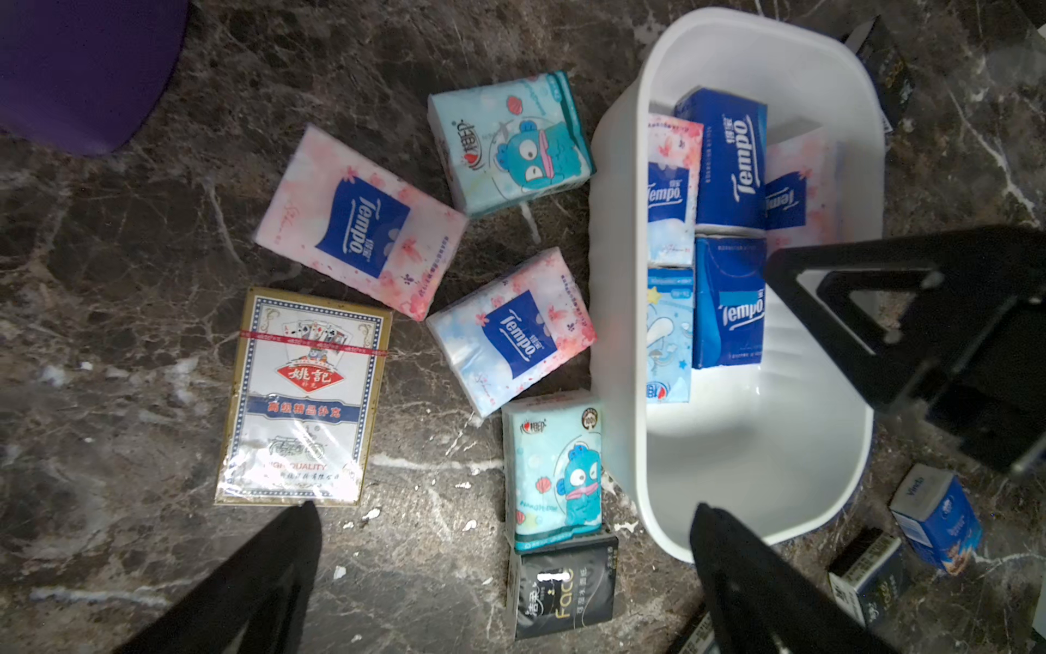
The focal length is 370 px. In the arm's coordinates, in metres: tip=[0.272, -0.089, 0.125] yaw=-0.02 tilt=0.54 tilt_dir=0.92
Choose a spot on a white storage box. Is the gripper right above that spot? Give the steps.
White storage box: pixel (760, 450)
Going straight down, the gripper lands at: (445, 409)
Gap right in the image ≈ 0.208 m
Gap up in the image ≈ -0.041 m
Image right, in the arm's axes = (cos(yaw), sin(yaw)) = (cos(-0.02), sin(-0.02)) = (1.000, -0.020)
Image up, in the arm's axes = (-sin(yaw), cos(yaw)) = (0.020, 1.000)
Move = gap right × image right + gap up × image up = 0.208 × (1.000, -0.020) + (-0.041) × (0.020, 1.000) = (0.207, -0.045) m
Target = tip + move = (0.272, -0.089) + (0.207, -0.045) = (0.479, -0.134) m
Length of the move = √(0.207² + (-0.045)²) = 0.212 m
Lined up (within 0.02 m)? 0.212 ≥ 0.02, so no
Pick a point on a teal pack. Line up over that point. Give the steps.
Teal pack: pixel (549, 425)
Going straight down, the gripper lands at: (445, 409)
Gap right in the image ≈ 0.048 m
Gap up in the image ≈ -0.005 m
Image right, in the arm's axes = (cos(yaw), sin(yaw)) = (cos(-0.02), sin(-0.02)) = (1.000, -0.020)
Image up, in the arm's axes = (-sin(yaw), cos(yaw)) = (0.020, 1.000)
Move = gap right × image right + gap up × image up = 0.048 × (1.000, -0.020) + (-0.005) × (0.020, 1.000) = (0.048, -0.006) m
Target = tip + move = (0.272, -0.089) + (0.048, -0.006) = (0.320, -0.095) m
Length of the move = √(0.048² + (-0.006)²) = 0.048 m
Lined up before moving (within 0.02 m)? 0.048 ≥ 0.02, so no
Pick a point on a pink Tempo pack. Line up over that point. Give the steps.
Pink Tempo pack: pixel (350, 221)
Going straight down, the gripper lands at: (445, 409)
Gap right in the image ≈ -0.044 m
Gap up in the image ≈ 0.086 m
Image right, in the arm's axes = (cos(yaw), sin(yaw)) = (cos(-0.02), sin(-0.02)) = (1.000, -0.020)
Image up, in the arm's axes = (-sin(yaw), cos(yaw)) = (0.020, 1.000)
Move = gap right × image right + gap up × image up = -0.044 × (1.000, -0.020) + 0.086 × (0.020, 1.000) = (-0.042, 0.087) m
Target = tip + move = (0.272, -0.089) + (-0.042, 0.087) = (0.230, -0.002) m
Length of the move = √((-0.042)² + 0.087²) = 0.097 m
Lined up before moving (within 0.02 m)? 0.097 ≥ 0.02, so no
